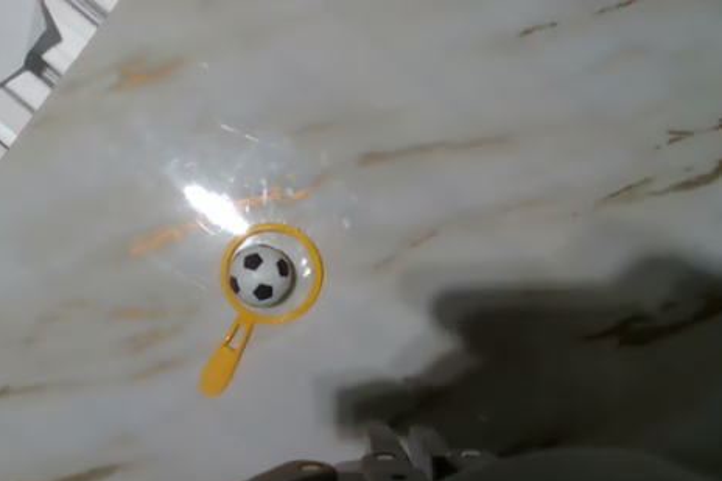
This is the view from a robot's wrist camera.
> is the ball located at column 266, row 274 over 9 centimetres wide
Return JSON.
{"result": false}
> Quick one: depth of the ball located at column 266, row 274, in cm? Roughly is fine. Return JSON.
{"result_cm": 38}
